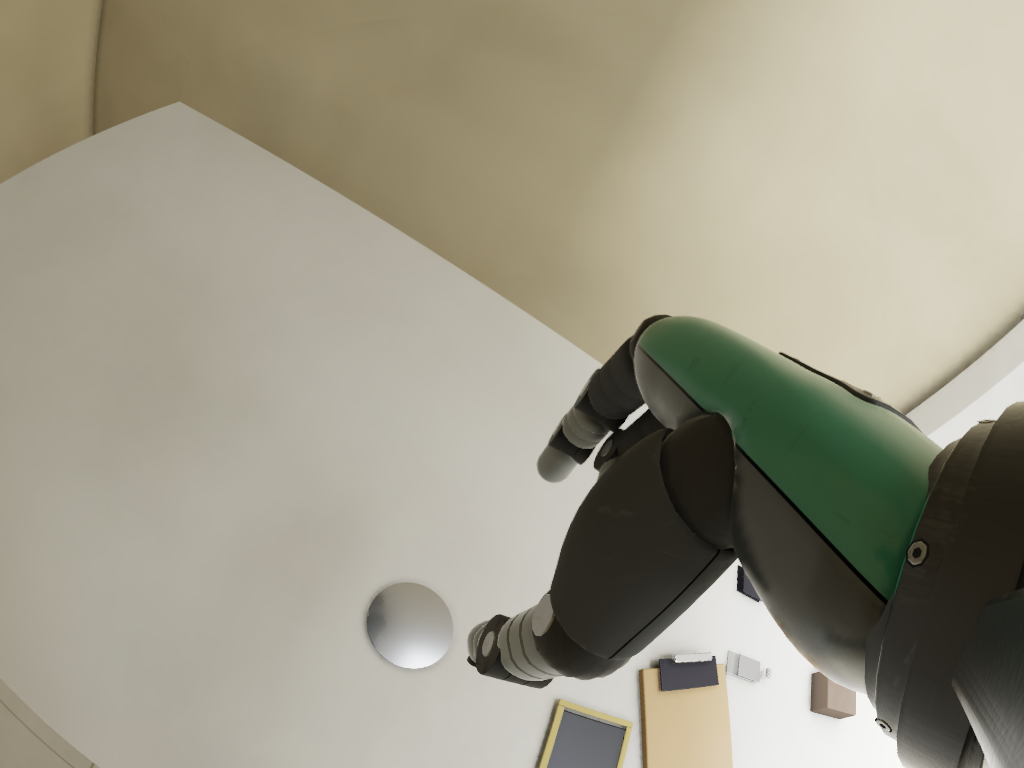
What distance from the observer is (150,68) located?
0.798 m

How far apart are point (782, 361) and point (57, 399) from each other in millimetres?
470

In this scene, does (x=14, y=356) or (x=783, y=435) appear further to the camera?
(x=14, y=356)

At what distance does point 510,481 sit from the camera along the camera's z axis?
0.459 metres

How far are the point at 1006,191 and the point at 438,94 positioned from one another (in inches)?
42.53

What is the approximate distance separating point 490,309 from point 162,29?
3.840 ft

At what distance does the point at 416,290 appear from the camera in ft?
1.807

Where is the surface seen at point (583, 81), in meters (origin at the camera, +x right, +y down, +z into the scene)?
(0.117, -0.494, 0.661)

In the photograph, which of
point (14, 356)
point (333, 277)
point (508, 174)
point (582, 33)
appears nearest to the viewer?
point (14, 356)

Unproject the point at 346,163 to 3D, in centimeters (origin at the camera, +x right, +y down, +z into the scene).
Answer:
(-34.6, -46.1, 87.8)

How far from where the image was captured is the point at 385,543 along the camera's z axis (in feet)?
1.183

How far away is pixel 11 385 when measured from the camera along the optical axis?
241 millimetres

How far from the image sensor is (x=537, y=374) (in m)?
0.569

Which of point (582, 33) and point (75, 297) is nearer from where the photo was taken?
point (75, 297)

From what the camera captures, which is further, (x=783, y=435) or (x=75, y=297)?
(x=75, y=297)

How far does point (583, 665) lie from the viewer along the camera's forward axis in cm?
10.6

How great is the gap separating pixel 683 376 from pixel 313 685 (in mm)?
320

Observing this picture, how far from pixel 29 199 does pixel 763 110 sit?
1035 mm

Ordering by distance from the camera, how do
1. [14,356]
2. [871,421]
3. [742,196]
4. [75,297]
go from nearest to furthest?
[871,421], [14,356], [75,297], [742,196]

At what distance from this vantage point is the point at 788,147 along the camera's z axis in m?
0.619

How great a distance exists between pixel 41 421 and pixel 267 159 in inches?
18.43

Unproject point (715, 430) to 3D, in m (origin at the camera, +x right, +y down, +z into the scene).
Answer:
(0.042, 0.010, 0.091)

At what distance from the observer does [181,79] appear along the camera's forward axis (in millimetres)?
810
